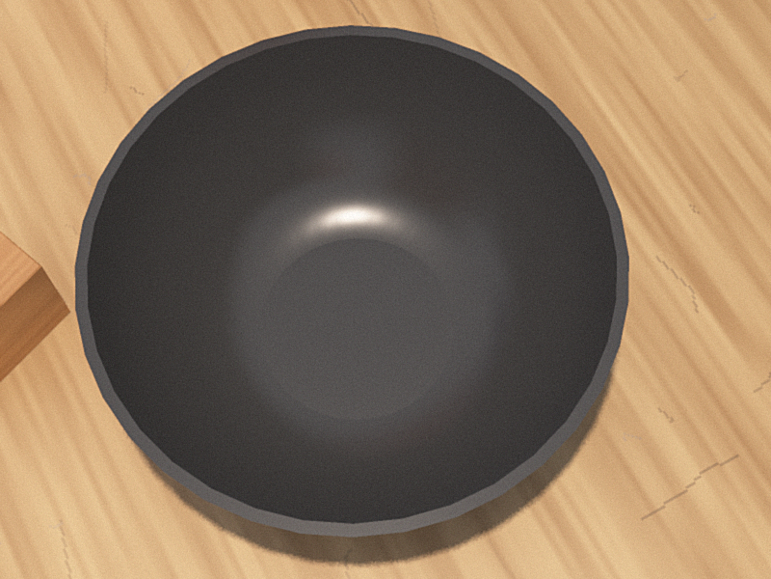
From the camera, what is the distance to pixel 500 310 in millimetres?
360

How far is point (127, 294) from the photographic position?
339 millimetres

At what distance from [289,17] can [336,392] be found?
0.123 m

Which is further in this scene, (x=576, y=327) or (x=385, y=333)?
(x=385, y=333)

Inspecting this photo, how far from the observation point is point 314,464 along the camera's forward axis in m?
0.342

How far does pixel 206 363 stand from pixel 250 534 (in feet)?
0.152

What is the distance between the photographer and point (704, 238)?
376 millimetres

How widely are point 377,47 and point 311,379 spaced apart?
9.0cm

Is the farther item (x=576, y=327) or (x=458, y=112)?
(x=458, y=112)

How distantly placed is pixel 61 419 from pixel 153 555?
46mm

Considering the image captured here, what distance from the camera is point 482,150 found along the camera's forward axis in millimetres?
359

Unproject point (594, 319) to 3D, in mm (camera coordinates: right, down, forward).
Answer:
(52, 8, 328)

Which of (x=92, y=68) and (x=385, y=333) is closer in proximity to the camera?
(x=385, y=333)

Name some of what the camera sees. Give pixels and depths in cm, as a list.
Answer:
- bowl [352,281]: 36.8 cm

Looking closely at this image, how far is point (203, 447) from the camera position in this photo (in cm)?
32.9

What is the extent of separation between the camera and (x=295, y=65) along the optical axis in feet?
1.152

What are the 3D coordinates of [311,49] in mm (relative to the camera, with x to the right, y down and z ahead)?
(-19, -63, 348)

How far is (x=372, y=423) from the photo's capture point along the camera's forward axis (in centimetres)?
35.2
